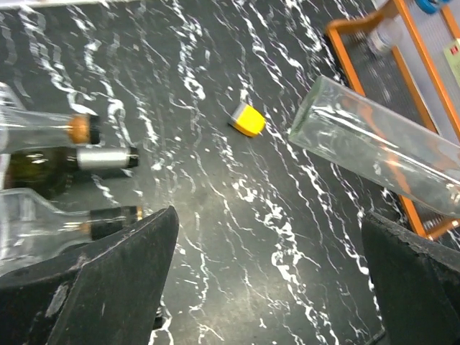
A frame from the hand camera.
Which edge of the image, right or left, should be trimmed inward to remove the small yellow block at <246, 120> while keeping the wine bottle at <26, 231>?
right

Does `assert z(the wine bottle at <26, 231>) <= z(the small yellow block at <246, 120>)` pass, with z the distance along the camera's optical axis?
yes

Is the wine bottle at <26, 231> closest to the right or left edge of the photo?
left

